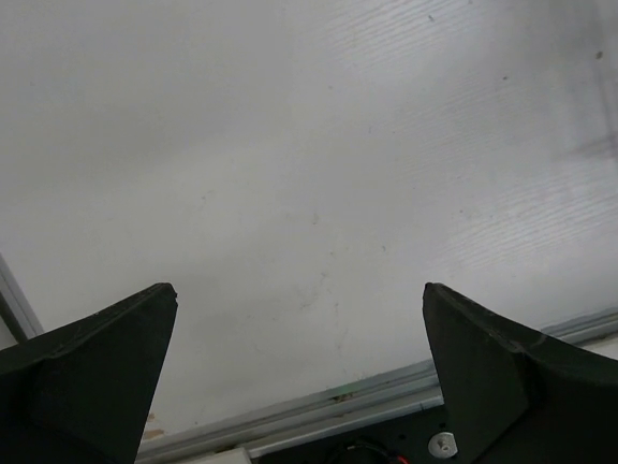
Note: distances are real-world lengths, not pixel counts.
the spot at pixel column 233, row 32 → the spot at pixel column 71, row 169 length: 17.8 centimetres
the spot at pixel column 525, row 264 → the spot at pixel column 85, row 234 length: 38.5 centimetres
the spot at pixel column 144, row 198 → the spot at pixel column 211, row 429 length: 23.6 centimetres
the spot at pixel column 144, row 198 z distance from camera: 36.0 centimetres
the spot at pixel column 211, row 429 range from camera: 41.3 centimetres
